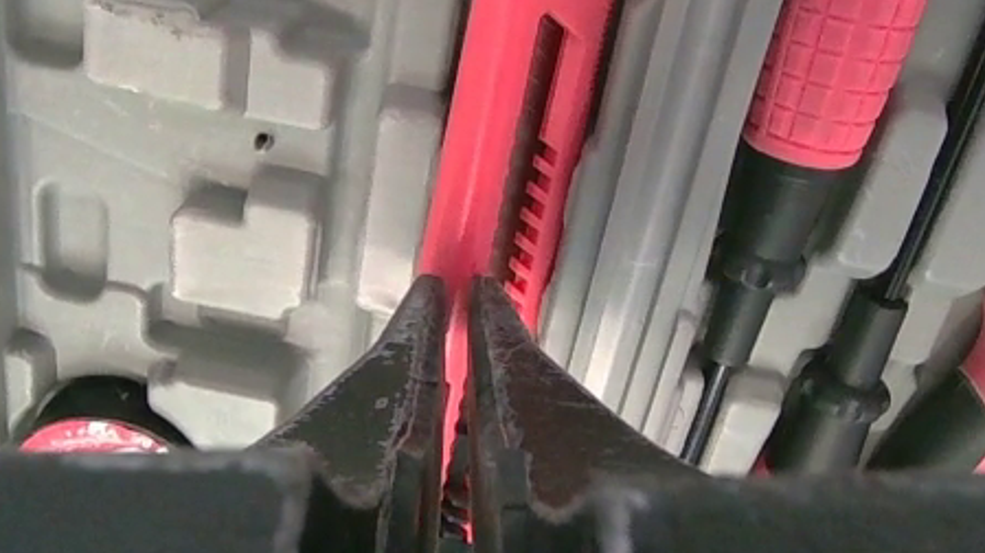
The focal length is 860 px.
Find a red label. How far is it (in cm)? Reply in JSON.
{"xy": [71, 433], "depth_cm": 17.7}
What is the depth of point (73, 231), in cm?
17.2
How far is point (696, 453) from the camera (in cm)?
16.8
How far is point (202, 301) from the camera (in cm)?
16.3
